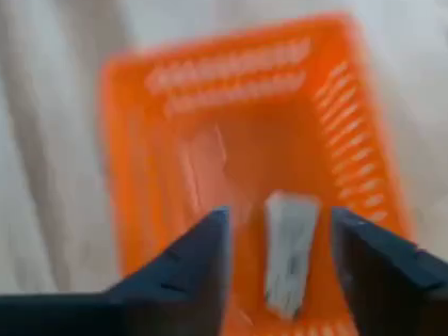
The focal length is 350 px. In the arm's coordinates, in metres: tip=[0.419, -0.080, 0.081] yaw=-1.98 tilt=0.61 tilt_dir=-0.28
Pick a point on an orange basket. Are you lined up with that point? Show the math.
Orange basket: pixel (252, 169)
Going straight down, the gripper lands at: (282, 230)
Error right in the image ≈ -0.017 m
Error up in the image ≈ 0.034 m
Image right, in the arm's axes = (cos(yaw), sin(yaw)) = (cos(-1.98), sin(-1.98)) = (-0.398, -0.917)
Image up, in the arm's axes = (-sin(yaw), cos(yaw)) = (0.917, -0.398)
Move = error right × image right + error up × image up = -0.017 × (-0.398, -0.917) + 0.034 × (0.917, -0.398) = (0.038, 0.002) m
New position = tip + move = (0.419, -0.080) + (0.038, 0.002) = (0.457, -0.078) m
Distance to move = √(0.038² + 0.002²) = 0.038 m
Lined up (within 0.02 m)? 0.038 ≥ 0.02, so no
